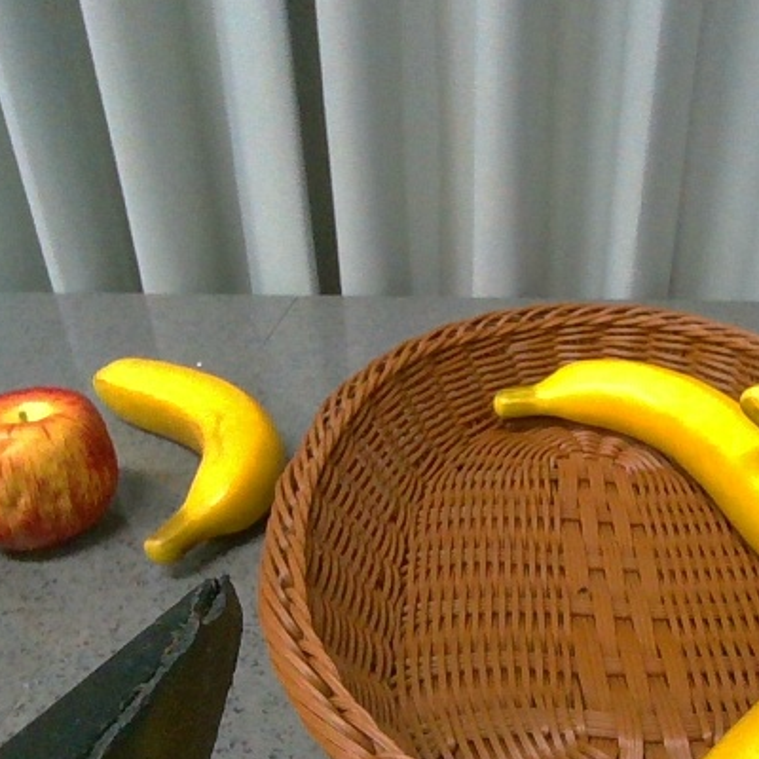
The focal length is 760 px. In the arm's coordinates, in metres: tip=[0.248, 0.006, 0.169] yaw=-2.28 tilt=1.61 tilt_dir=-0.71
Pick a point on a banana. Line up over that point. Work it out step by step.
Banana: at (179, 403)
Spot straight below the gripper: below the picture
Gap right in the picture ≈ -0.163 m
Gap up in the picture ≈ 0.282 m
Picture right, in the arm's axes = (cos(yaw), sin(yaw)) = (cos(-2.28), sin(-2.28)) = (-0.651, -0.759)
Picture up, in the arm's axes = (-sin(yaw), cos(yaw)) = (0.759, -0.651)
Move = gap right × picture right + gap up × picture up = -0.163 × (-0.651, -0.759) + 0.282 × (0.759, -0.651) = (0.320, -0.060) m
New position = tip + move = (0.248, 0.006) + (0.320, -0.060) = (0.568, -0.054) m
Distance to move = √(0.320² + (-0.060)²) = 0.326 m
Lined up before the move (within 0.02 m)? 0.326 ≥ 0.02, so no
